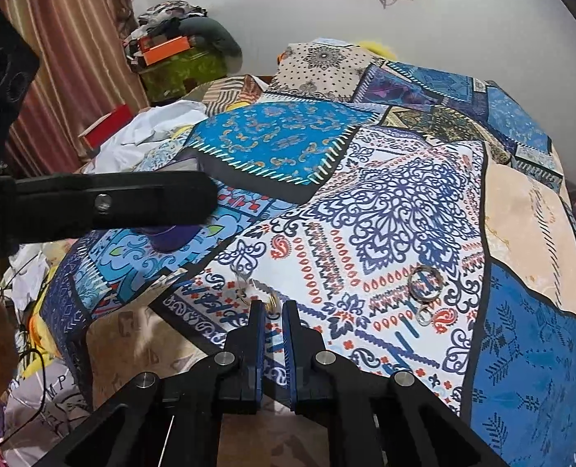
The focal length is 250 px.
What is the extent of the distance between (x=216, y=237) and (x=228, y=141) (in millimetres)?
154

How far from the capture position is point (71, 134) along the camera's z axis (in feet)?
3.713

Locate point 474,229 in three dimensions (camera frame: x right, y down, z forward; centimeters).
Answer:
(14.5, -0.5, 15.9)

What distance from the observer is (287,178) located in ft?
0.877

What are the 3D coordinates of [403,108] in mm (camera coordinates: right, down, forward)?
(211, -227, 387)

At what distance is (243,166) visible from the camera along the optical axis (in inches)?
11.40

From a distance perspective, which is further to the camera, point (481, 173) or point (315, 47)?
point (315, 47)

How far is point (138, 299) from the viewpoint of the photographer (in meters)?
0.137

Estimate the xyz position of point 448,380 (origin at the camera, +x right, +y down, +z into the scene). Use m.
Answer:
(0.080, 0.069, 0.090)

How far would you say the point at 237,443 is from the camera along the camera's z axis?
0.073 m

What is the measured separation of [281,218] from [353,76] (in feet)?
1.751

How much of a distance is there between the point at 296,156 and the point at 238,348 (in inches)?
9.49

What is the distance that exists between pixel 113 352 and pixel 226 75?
6.428ft

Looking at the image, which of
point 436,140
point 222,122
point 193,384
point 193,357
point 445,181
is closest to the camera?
point 193,384

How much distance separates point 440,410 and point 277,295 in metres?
0.104

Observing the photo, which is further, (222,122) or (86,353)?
(222,122)

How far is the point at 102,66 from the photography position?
3.602 ft

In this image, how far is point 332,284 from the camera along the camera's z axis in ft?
0.461

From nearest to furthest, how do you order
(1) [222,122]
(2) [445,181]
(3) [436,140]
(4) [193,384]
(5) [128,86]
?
(4) [193,384] < (2) [445,181] < (3) [436,140] < (1) [222,122] < (5) [128,86]

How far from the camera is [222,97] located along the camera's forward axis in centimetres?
94.0

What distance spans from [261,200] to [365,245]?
126 millimetres

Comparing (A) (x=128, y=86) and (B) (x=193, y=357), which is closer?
(B) (x=193, y=357)

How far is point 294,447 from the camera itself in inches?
2.75
